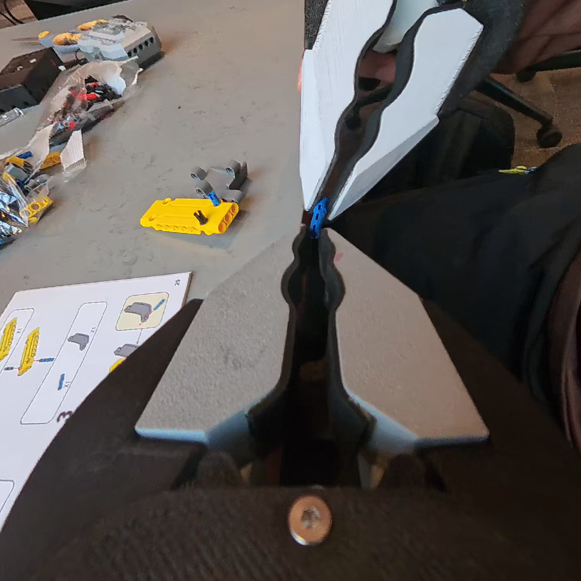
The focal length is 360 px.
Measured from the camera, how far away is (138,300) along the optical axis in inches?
8.80

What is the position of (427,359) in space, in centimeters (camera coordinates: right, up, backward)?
(3.0, -1.5, -7.8)

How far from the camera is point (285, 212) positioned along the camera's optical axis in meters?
0.235

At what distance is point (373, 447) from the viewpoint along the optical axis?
0.071 meters

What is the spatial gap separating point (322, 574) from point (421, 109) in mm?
156

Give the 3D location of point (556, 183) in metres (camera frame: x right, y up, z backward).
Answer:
(0.207, 0.083, -0.264)

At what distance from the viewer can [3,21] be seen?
345.8cm

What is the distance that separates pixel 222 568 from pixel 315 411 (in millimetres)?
127

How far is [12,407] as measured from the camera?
0.201 m

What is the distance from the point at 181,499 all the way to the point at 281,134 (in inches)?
10.94

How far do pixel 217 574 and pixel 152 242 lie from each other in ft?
0.756

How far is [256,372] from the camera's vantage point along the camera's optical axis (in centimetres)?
7.8

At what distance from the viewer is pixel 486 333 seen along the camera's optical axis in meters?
0.256

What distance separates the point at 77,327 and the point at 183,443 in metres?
0.188

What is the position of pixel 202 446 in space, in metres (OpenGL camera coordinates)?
(-0.015, -0.027, -0.066)

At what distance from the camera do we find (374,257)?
1.107 ft

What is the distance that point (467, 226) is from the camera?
29.8 cm
